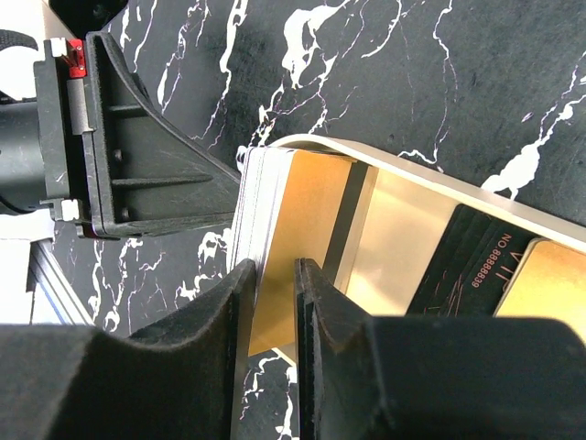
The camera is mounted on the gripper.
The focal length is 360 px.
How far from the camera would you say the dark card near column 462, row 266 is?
around 5.8 inches
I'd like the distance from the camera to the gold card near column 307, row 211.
around 5.7 inches
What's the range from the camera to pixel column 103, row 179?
around 6.5 inches
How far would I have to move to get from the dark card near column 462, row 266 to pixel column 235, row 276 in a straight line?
around 3.7 inches
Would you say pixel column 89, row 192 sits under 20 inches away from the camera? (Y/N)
Y
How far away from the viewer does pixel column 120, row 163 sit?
around 6.9 inches
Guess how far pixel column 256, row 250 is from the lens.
around 5.7 inches
